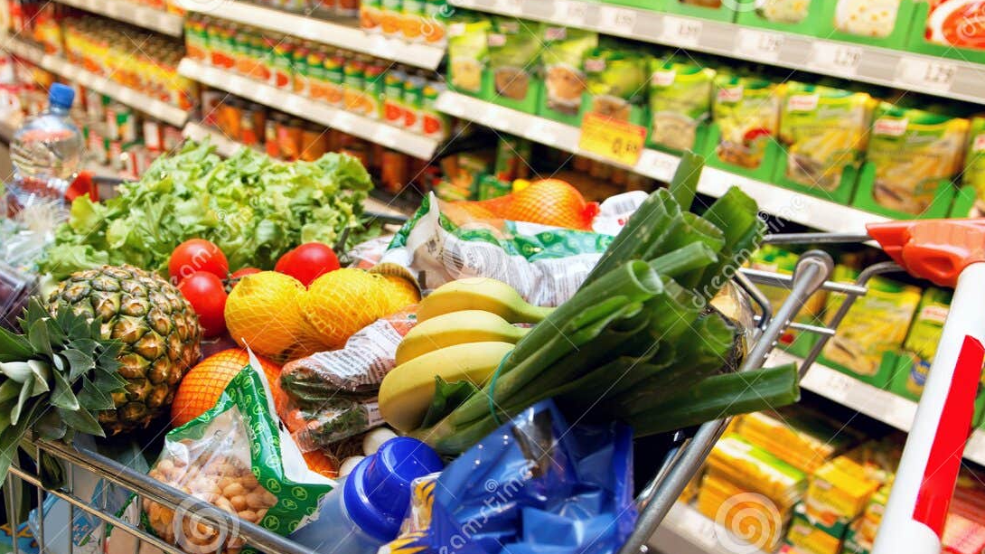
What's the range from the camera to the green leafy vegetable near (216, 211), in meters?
Approx. 1.106m
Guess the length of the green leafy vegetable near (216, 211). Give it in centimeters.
Approx. 31.2cm
